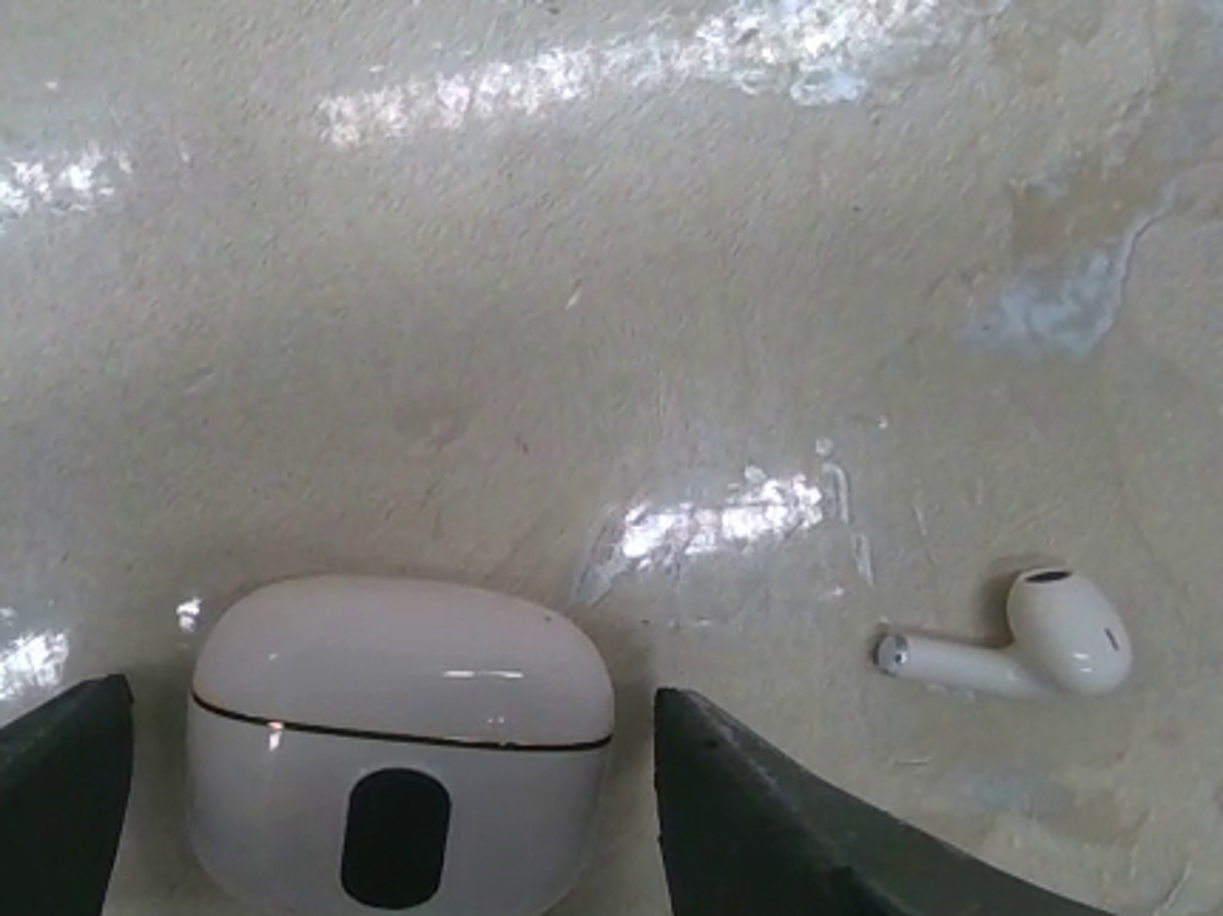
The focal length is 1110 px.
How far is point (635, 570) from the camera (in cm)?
15.2
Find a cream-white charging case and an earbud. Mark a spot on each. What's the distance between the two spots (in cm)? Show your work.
Cream-white charging case: at (396, 741), depth ≈ 13.1 cm
Earbud: at (1073, 650), depth ≈ 14.6 cm
Gap across the image ≈ 8.9 cm
Depth gap = 14.6 − 13.1 = 1.5 cm
Distance = √(gap across the image² + depth gap²) = √(8.9² + 1.5²) = 9.0 cm
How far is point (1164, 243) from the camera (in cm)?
14.8
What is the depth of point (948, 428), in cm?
15.1
